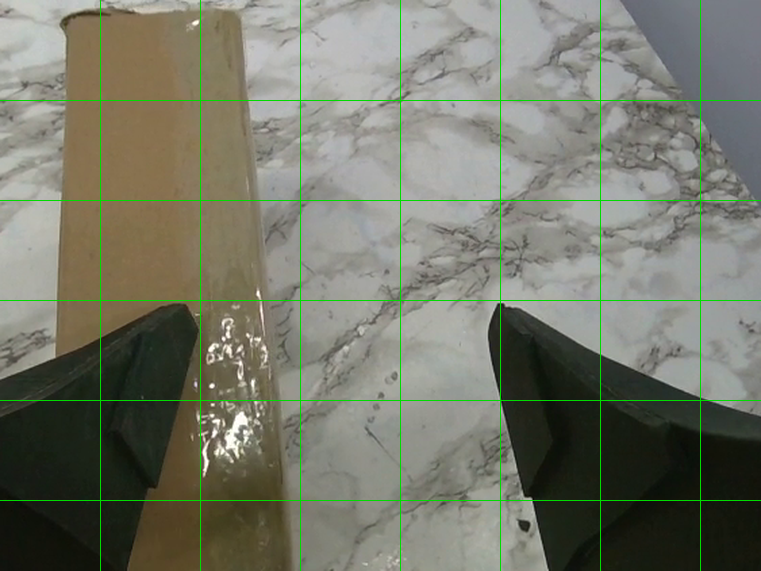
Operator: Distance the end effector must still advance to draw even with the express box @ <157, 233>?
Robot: ~3.1 centimeters
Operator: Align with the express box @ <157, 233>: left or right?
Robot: left
